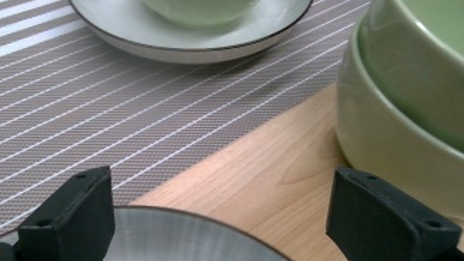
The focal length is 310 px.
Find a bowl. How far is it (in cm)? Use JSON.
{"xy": [389, 148], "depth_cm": 12.4}
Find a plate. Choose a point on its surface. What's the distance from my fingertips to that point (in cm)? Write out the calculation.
Where the fingertips would meet: pixel (220, 186), depth ~ 11.2 cm
Plate: pixel (120, 19), depth ~ 23.1 cm
Forward = object depth - fingertip depth = 23.1 - 11.2 = 11.9 cm
Right of the fingertips ~ -6.5 cm
Down from the fingertips ~ -12.0 cm
Straight-line distance = sqrt(forward**2 + right**2 + down**2) = sqrt(11.9**2 + (-6.5)**2 + (-12.0)**2) = 18.1 cm
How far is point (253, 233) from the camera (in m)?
0.152
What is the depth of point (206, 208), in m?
0.159
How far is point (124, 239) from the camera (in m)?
0.118
